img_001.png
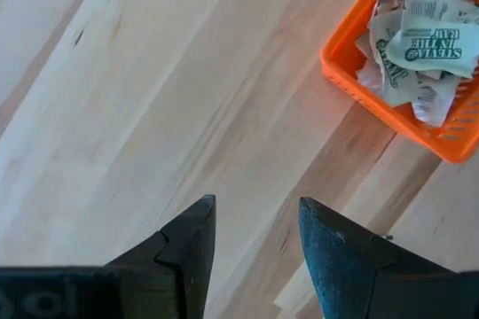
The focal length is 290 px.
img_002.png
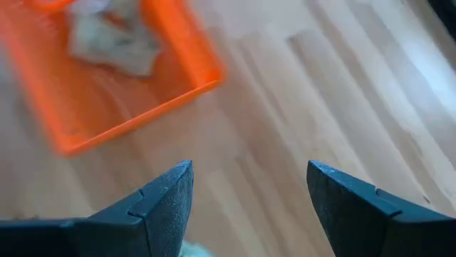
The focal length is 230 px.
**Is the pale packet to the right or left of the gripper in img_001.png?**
right

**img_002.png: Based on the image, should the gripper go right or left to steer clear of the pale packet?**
right

